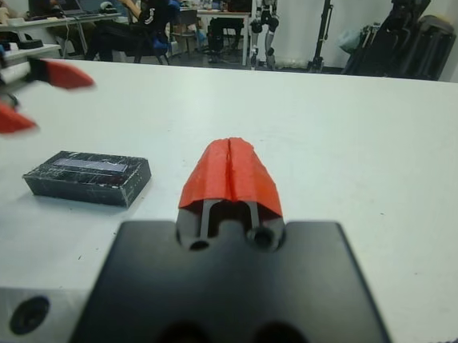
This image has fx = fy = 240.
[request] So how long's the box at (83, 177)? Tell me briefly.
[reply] 4.7 in or so.
